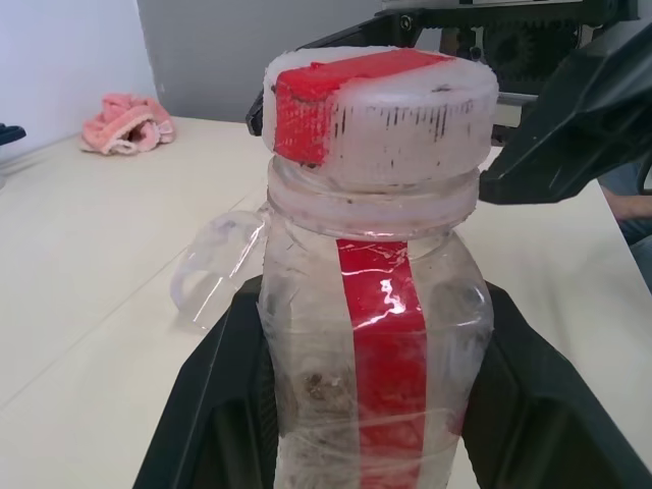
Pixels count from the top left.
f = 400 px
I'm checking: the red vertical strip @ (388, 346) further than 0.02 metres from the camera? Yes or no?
yes
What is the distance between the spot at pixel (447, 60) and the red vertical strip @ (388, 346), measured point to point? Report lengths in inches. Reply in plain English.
In the real scene, the spot at pixel (447, 60) and the red vertical strip @ (388, 346) are separated by 1.8 inches, point to point.
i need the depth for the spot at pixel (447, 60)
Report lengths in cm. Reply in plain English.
The spot at pixel (447, 60) has a depth from the camera of 6.5 centimetres.
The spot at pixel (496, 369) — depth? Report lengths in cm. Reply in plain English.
The spot at pixel (496, 369) sits 6.2 centimetres from the camera.
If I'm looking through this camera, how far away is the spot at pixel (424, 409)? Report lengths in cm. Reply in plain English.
From the viewpoint of this photo, the spot at pixel (424, 409) is 6.6 centimetres away.
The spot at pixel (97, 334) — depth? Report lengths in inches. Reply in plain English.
From the viewpoint of this photo, the spot at pixel (97, 334) is 11.2 inches away.
